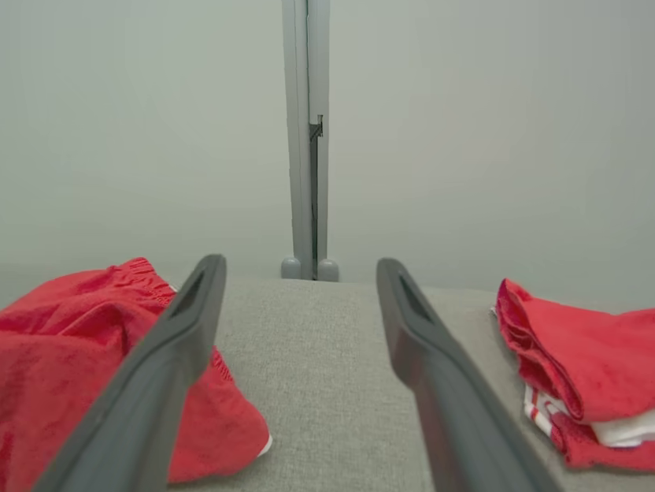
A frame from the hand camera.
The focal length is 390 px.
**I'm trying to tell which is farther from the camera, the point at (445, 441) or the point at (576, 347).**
the point at (576, 347)

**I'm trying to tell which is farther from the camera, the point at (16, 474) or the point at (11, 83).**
the point at (11, 83)

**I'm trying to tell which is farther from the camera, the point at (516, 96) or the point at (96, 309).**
the point at (516, 96)

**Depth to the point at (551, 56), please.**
534 mm

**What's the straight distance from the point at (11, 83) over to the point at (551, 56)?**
872 mm

